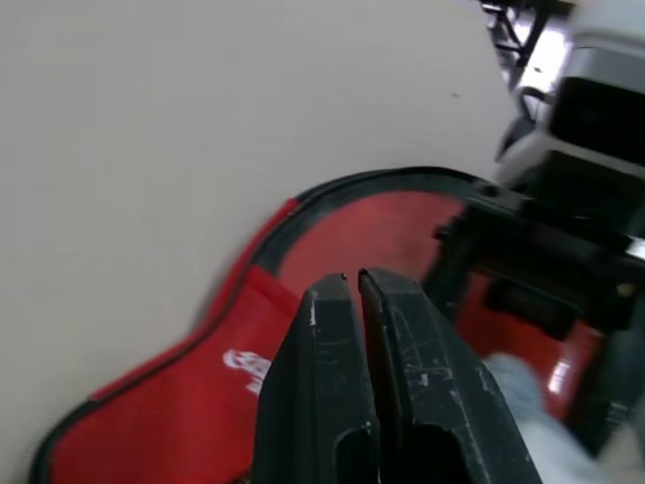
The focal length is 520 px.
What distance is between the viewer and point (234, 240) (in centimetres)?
23.6

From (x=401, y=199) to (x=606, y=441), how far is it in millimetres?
161

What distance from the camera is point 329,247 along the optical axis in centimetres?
24.1

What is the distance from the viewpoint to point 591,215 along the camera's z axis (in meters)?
0.17

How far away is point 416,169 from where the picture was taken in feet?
0.98

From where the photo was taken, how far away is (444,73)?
1.353 ft

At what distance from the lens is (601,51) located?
0.408ft

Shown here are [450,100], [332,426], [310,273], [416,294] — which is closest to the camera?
[332,426]

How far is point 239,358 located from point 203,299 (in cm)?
3.6

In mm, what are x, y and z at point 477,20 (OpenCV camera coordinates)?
(157, -225, 516)

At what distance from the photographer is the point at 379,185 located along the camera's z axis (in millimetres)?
284

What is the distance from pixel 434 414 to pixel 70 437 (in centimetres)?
13.2

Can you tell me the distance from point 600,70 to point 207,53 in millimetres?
287

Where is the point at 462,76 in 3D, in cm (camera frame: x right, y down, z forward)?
(11.4, -13.6, 41.8)

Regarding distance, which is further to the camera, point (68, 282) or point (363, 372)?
point (68, 282)

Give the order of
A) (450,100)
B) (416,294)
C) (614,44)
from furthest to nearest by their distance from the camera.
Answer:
(450,100)
(614,44)
(416,294)

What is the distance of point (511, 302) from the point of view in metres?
0.19

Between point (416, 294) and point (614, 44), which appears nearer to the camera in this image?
point (416, 294)

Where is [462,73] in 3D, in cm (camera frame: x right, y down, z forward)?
(11.4, -13.8, 42.0)

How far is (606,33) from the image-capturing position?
12.2cm

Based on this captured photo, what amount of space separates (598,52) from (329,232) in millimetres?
146

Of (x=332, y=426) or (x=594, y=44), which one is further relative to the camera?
(x=594, y=44)
